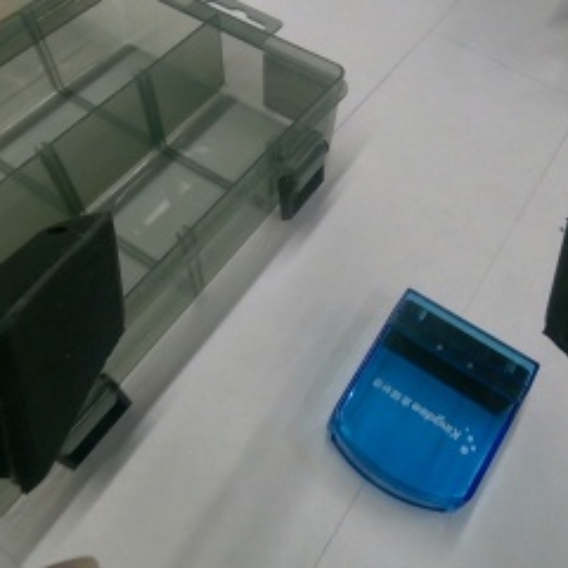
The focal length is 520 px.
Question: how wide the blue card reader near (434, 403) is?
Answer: 4.8 centimeters.

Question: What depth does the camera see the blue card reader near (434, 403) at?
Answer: 16.1 centimeters.

